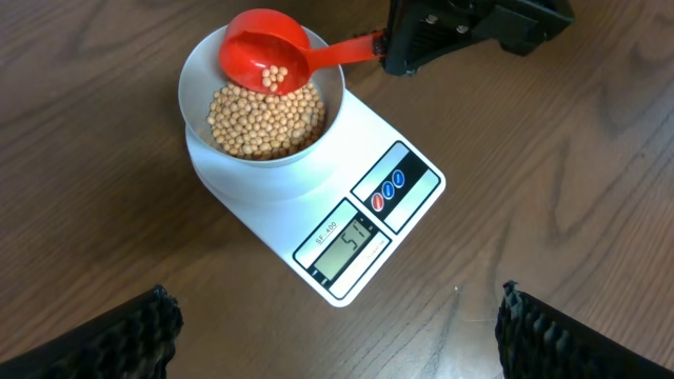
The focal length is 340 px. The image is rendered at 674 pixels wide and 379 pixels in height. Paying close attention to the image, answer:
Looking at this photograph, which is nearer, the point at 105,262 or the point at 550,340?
the point at 550,340

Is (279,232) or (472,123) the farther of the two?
(472,123)

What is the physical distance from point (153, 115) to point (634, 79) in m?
0.51

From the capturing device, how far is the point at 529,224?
0.32 m

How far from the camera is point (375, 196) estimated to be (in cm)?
29.9

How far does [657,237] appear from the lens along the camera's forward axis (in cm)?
32.8

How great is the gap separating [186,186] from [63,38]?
208 mm

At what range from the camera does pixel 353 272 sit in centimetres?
28.3

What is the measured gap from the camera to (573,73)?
0.37m

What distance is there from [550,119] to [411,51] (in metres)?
0.22

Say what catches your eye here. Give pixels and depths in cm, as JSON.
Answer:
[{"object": "red scoop", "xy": [263, 53], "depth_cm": 24.3}, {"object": "bowl", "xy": [263, 128], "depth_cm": 27.4}]

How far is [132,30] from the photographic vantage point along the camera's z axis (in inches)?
13.77

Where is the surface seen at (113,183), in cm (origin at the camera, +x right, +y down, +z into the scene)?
(-20.3, -0.5, 30.5)

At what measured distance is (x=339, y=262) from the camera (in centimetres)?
28.3

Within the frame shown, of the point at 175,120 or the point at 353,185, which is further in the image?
the point at 175,120

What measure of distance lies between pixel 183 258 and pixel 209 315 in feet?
0.17

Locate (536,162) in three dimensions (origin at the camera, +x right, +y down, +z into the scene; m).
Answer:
(0.197, -0.027, 0.340)

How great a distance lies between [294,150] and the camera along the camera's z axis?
0.894ft
